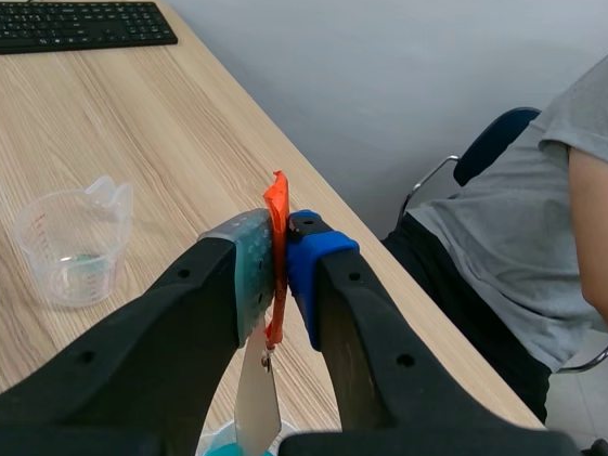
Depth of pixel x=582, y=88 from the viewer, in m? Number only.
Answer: 0.62
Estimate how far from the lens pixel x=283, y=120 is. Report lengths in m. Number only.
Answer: 1.00
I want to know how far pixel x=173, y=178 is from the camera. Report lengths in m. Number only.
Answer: 0.57
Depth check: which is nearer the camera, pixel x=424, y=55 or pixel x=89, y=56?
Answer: pixel x=89, y=56
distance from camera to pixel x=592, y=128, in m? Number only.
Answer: 0.61
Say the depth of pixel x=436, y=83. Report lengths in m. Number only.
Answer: 0.89
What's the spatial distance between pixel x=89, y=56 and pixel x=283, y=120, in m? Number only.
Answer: 0.44
